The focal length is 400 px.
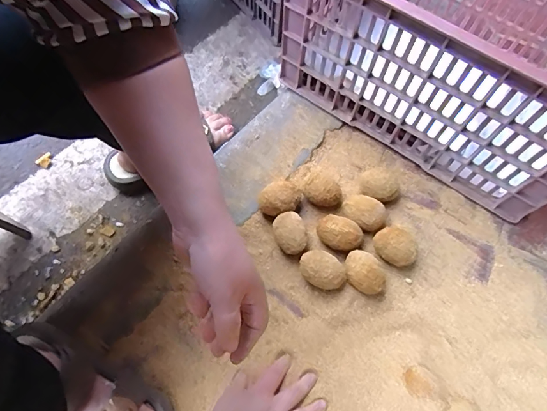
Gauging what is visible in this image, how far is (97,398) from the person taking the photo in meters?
0.467

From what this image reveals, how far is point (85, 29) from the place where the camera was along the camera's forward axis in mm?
263

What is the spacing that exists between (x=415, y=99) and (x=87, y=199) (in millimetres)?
588

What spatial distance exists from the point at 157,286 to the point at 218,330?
26.8cm

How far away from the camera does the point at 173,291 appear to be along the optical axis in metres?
0.578

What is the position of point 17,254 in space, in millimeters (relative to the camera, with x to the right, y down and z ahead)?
(-454, 86, 693)

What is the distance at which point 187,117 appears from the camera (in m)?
0.310

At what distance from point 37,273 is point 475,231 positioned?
71.9 centimetres

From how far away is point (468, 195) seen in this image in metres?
0.633

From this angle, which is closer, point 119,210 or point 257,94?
point 119,210

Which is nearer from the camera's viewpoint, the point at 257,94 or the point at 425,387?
the point at 425,387

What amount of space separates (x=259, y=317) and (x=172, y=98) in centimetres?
20.3

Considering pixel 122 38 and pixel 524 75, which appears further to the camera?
pixel 524 75

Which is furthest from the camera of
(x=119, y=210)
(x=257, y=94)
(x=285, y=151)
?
(x=257, y=94)

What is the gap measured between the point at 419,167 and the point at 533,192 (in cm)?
15.8

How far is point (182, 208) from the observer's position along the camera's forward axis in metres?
0.319

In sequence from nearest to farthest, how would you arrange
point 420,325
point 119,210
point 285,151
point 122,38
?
point 122,38 → point 420,325 → point 285,151 → point 119,210

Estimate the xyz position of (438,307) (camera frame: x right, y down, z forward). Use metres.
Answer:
(0.231, 0.142, 0.574)

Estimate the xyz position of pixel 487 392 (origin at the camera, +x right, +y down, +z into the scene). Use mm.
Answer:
(272, 238, 522)

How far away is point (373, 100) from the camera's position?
0.615 meters

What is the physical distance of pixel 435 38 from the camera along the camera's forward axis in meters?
0.457

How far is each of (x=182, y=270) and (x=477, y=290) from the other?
42.4 centimetres

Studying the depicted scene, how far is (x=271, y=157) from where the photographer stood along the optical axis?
659 mm
